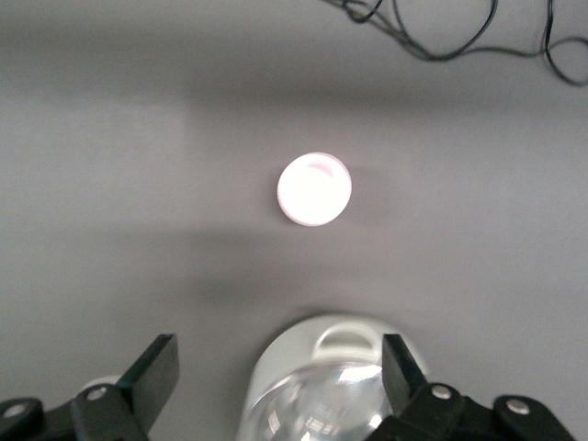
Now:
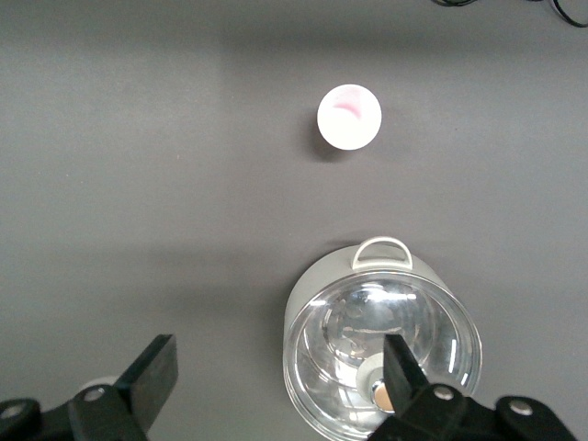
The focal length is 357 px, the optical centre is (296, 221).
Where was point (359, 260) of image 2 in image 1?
[322, 346]
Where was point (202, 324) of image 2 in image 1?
hidden
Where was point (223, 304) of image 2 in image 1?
[189, 366]
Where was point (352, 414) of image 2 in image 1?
out of view
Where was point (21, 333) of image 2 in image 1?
out of view
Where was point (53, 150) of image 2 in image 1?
[15, 204]
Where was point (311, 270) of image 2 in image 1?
[277, 342]
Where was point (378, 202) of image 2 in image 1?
[353, 267]
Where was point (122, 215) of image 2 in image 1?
[85, 272]
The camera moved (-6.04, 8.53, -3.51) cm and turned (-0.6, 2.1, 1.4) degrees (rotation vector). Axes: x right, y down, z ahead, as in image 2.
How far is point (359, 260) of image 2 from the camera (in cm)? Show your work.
In image 1: (322, 346)
Lens distortion: small
Corrected for the turn = (322, 346) rotated by (0.6, -2.1, -1.4) degrees = (312, 341)
Parallax in y = 341 - 260 = 81 px
Pixels from centre = 341 - 221 = 120 px
Depth = (focal length × move down - pixels from centre × move ahead) / parallax = (357 × 8.53 - 120 × (-3.51)) / 81 = (3045.21 - (-421.2)) / 81 = 3466.41 / 81 = 42.8 cm
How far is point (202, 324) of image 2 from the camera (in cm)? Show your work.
In image 1: hidden, so can't triangulate
Depth by eye ≈ 56.7 cm
